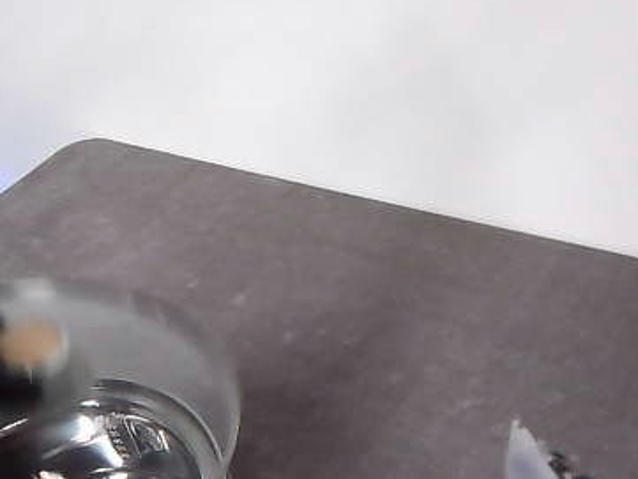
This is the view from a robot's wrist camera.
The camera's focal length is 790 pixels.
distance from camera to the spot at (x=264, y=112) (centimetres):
82
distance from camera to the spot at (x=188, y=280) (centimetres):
77
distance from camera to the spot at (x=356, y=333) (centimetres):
70
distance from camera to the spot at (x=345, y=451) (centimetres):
59
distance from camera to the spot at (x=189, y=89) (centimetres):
85
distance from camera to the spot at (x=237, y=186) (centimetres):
90
